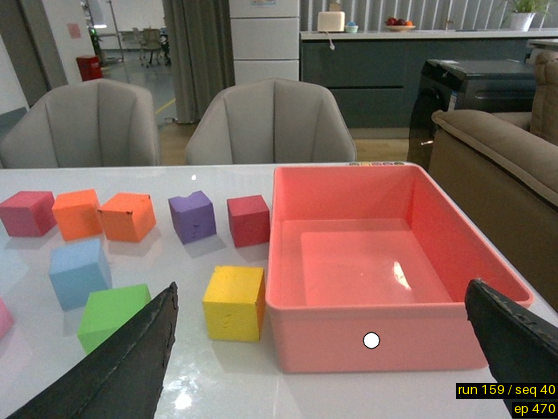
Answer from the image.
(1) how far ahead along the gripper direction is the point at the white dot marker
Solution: 5.9 inches in the pointing direction.
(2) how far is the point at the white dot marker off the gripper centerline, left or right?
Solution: Approximately 3.1 inches to the right.
